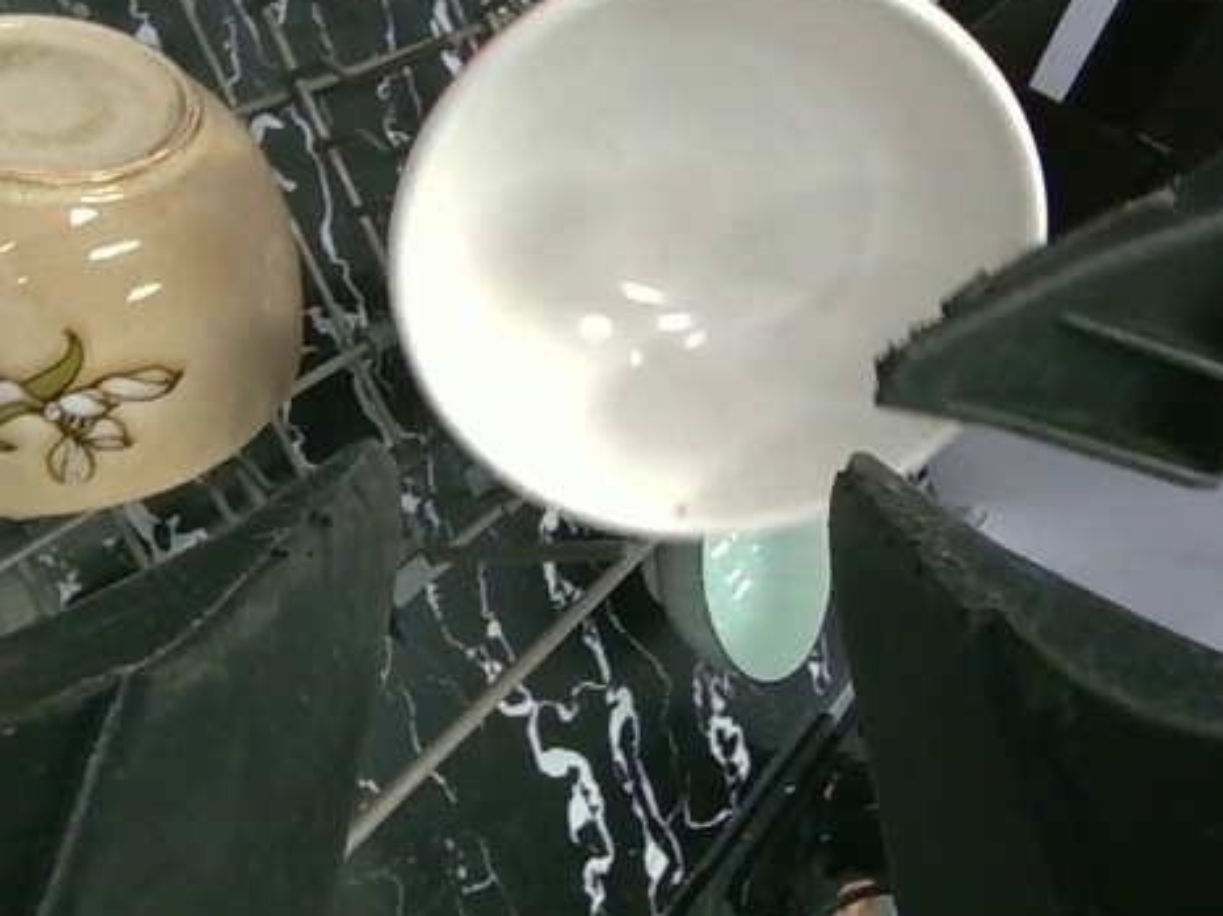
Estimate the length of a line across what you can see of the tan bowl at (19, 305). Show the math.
Actual size ≈ 10.4 cm
Opposite edges: (17, 17), (17, 515)
Apparent size = 515 - 17 = 498 px
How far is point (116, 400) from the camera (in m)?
0.220
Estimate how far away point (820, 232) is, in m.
0.226
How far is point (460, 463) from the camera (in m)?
0.470
